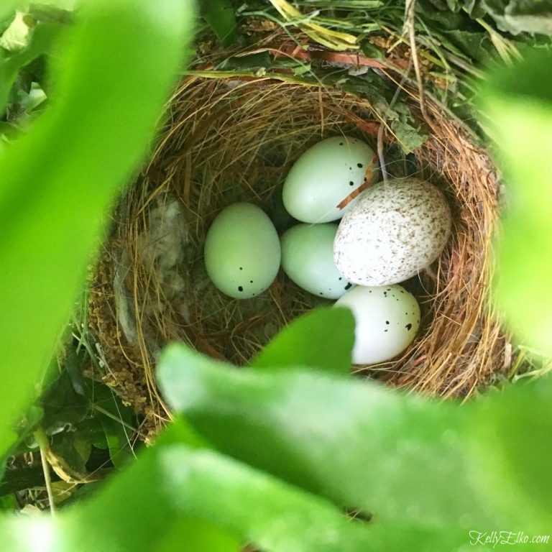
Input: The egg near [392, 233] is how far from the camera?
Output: 0.145 metres.
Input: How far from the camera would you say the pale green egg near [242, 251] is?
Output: 0.158 metres.
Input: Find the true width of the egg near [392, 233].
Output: 0.016 metres.
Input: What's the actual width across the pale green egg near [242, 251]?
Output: 0.014 metres.
